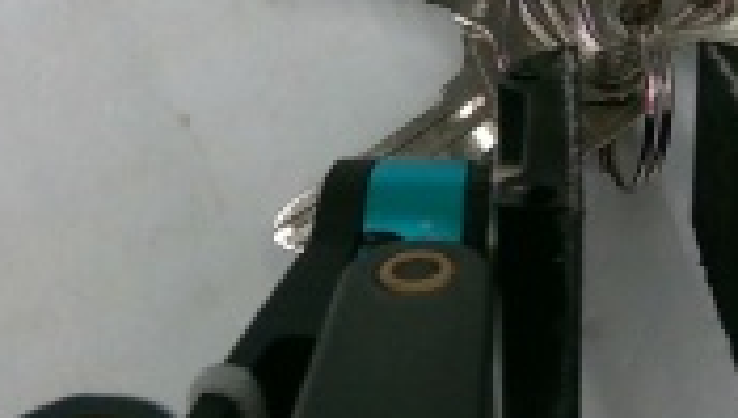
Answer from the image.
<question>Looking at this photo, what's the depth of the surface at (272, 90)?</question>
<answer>12.7 cm.</answer>
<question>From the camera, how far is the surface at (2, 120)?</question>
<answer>13.8 cm.</answer>
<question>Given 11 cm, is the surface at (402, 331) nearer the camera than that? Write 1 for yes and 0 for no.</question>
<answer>1</answer>
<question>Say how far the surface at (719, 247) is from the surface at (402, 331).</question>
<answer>3.9 cm.</answer>
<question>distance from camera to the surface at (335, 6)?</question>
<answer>12.4 cm.</answer>
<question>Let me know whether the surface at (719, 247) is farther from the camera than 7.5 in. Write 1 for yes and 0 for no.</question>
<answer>0</answer>
